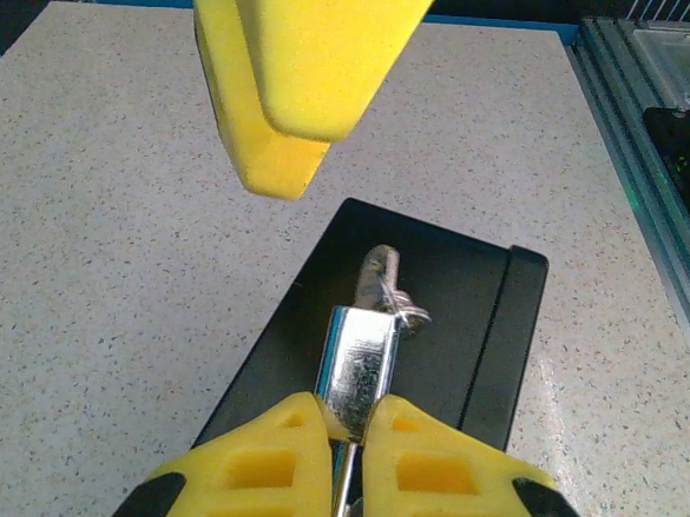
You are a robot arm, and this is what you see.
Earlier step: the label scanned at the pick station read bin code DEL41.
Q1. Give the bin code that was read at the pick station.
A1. DEL41

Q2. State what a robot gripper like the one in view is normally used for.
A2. Grasping and moving objects

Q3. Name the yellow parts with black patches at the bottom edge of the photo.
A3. Gripper fingers

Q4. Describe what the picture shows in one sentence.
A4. A shiny silver metal object lies over a flat black rectangular item on a speckled pale surface, with yellow gripper fingers in view.

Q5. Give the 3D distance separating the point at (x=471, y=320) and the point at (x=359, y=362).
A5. 8.4 cm

